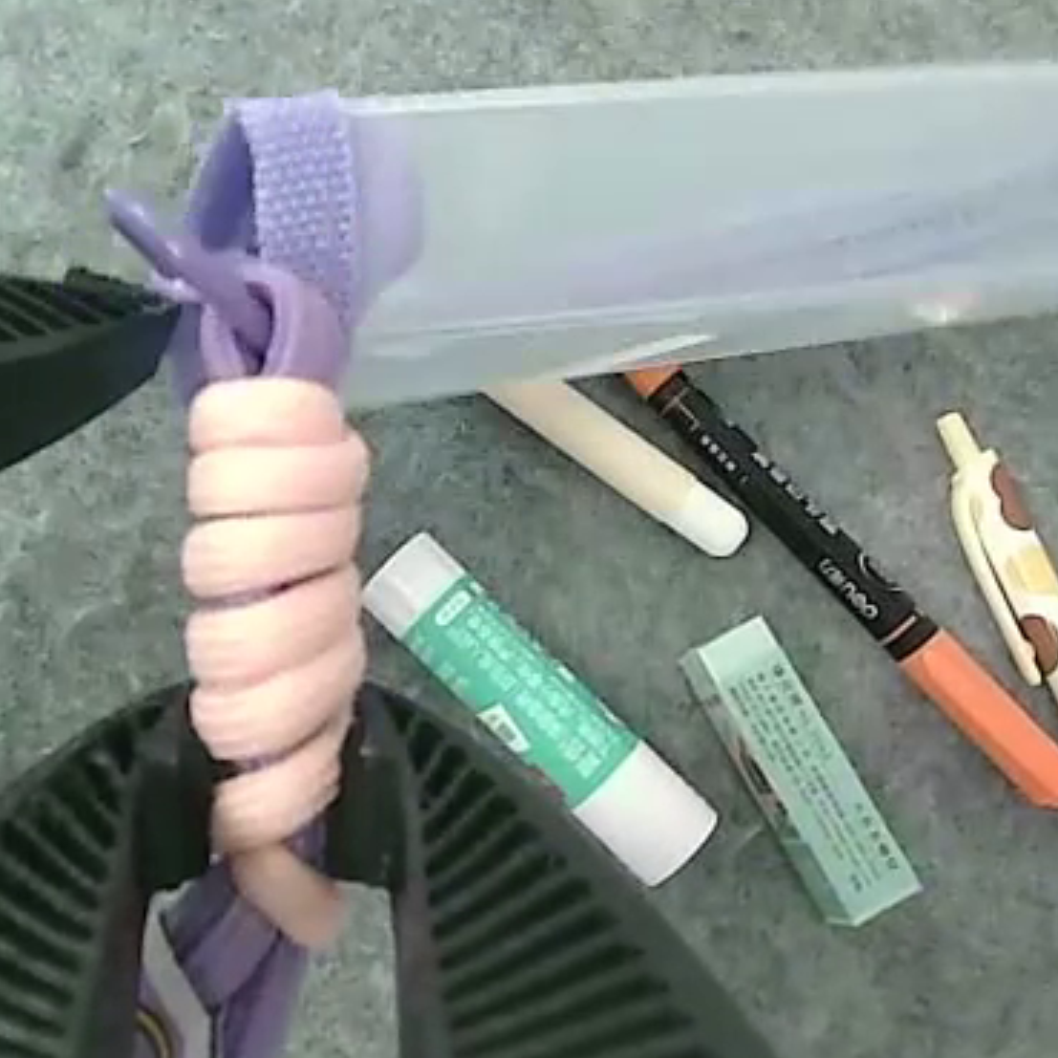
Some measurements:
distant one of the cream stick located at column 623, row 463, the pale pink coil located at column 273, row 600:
cream stick
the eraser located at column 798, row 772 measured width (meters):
0.019
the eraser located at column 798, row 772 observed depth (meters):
0.246
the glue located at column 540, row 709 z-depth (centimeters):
24.7
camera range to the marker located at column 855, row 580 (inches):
10.5
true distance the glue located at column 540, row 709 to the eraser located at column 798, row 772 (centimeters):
5.0
